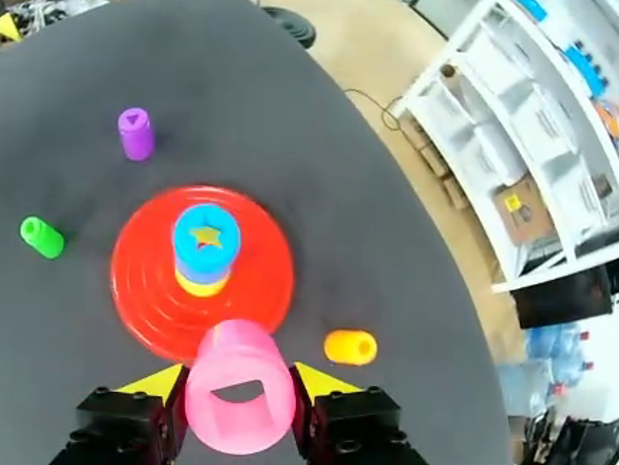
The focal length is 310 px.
the spot at pixel <309, 260> depth - 31 cm
the pink cylinder located at <233, 409> depth from viewpoint - 9 cm
farther target (the spot at pixel <417, 92>, the spot at pixel <257, 316>) - The spot at pixel <417, 92>
depth to the spot at pixel <17, 431> - 14 cm
distance camera to the spot at pixel <366, 49> - 176 cm
range to the spot at pixel <59, 82> - 28 cm
the spot at pixel <114, 124> observed depth - 29 cm
